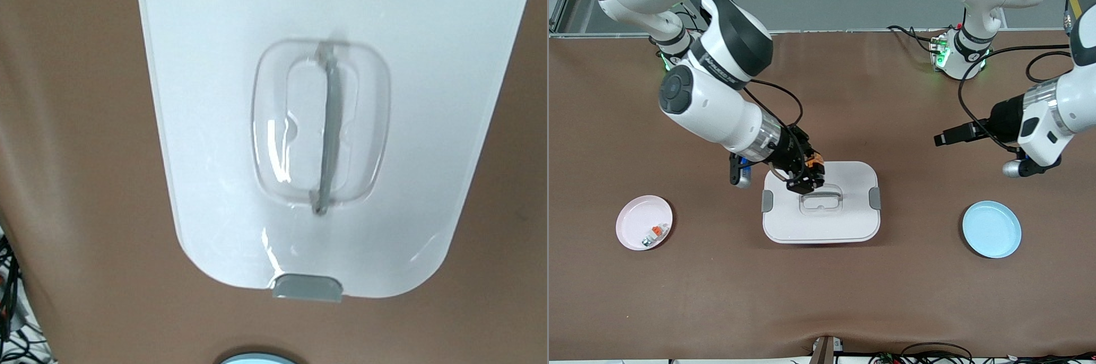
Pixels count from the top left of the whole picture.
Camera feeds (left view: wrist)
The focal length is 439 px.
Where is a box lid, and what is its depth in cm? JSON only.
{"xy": [218, 83], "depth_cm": 30.1}
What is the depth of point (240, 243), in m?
0.39
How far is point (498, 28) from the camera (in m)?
0.27
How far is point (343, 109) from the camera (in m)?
0.31
